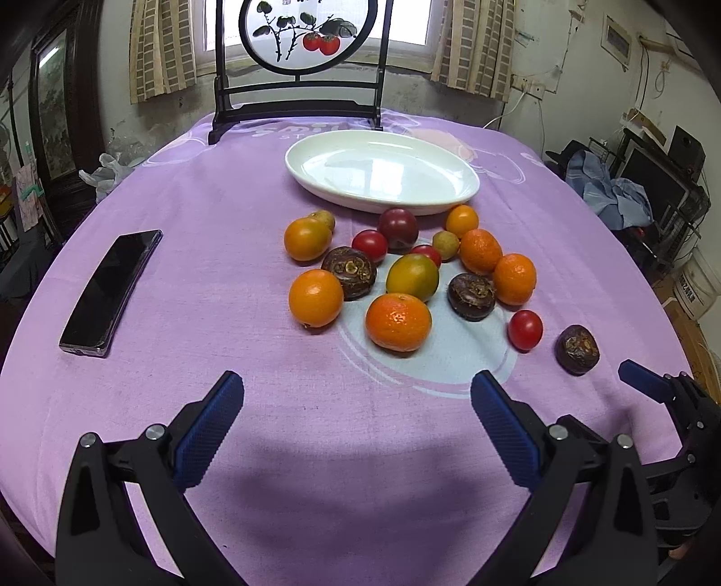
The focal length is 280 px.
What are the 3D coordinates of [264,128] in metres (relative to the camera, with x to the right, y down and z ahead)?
(-0.197, -0.362, 0.494)

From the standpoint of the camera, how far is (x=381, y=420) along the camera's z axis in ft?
0.505

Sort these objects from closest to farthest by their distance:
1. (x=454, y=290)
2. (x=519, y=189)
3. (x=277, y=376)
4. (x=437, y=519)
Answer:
(x=437, y=519) < (x=277, y=376) < (x=454, y=290) < (x=519, y=189)

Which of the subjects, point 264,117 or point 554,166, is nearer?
point 264,117

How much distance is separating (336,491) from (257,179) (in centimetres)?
35.4

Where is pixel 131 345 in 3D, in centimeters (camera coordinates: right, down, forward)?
(-17.9, 3.9, 16.5)

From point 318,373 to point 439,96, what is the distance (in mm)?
1260

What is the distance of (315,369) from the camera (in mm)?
174

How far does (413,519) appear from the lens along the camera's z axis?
0.114 metres

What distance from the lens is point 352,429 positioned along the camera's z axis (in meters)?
0.149

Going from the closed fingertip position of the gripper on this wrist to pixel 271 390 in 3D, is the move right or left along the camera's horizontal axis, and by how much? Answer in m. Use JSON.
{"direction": "left", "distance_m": 0.053}

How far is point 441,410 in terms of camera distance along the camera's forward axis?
0.159 meters

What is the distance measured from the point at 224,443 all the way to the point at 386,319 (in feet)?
0.416

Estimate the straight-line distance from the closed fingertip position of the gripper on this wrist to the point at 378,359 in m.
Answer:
0.053

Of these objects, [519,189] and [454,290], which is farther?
[519,189]

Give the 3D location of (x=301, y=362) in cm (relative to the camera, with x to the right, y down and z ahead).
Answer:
(-3.6, 4.3, 17.6)

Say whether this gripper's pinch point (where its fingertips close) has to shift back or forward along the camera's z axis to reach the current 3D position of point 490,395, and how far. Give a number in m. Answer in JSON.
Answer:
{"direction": "back", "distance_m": 0.041}

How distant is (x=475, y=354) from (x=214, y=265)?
0.231 m

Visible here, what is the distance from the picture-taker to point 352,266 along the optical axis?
0.690ft

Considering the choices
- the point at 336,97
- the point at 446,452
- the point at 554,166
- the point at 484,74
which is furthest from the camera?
the point at 554,166

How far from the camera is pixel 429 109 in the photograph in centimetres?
99.3

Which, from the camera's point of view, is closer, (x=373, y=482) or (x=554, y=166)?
(x=373, y=482)

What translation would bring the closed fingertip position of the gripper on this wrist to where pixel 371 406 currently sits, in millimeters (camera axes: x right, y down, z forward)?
(10, 32, 29)

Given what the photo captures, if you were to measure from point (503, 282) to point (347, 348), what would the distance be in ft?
0.454

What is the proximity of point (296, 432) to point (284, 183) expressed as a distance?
292 millimetres

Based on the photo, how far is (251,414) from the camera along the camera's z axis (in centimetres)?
15.0

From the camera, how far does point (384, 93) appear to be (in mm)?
942
